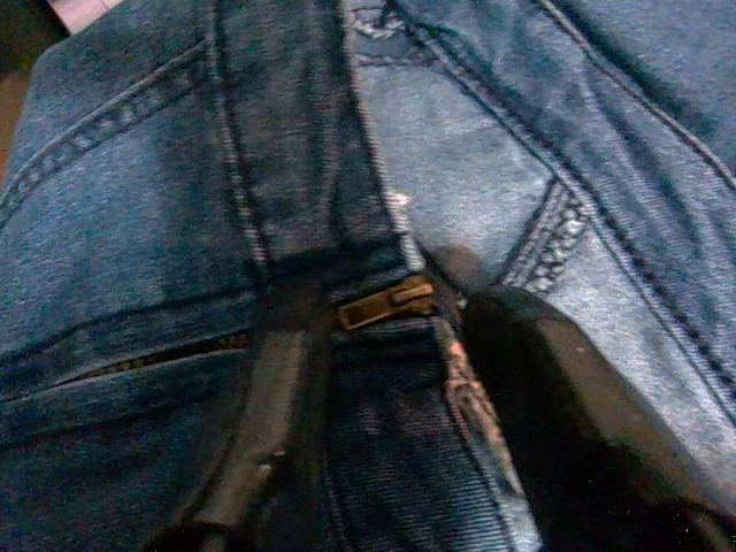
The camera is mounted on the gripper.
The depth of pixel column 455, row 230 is 11 cm.
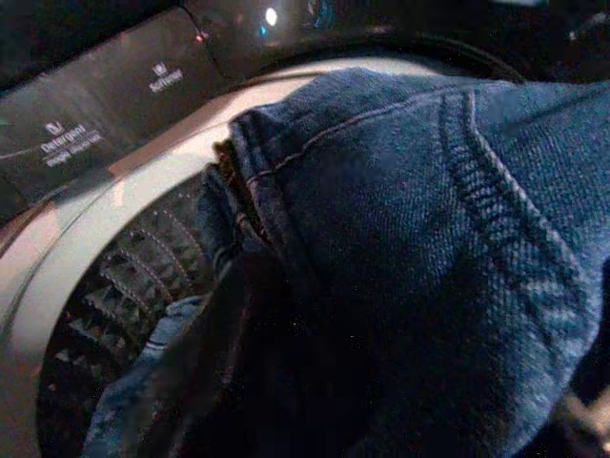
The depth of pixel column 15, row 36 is 21 cm.
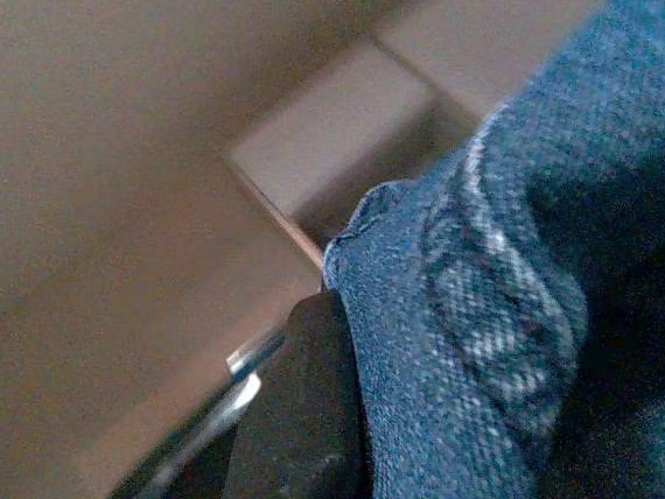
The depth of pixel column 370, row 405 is 6 cm.
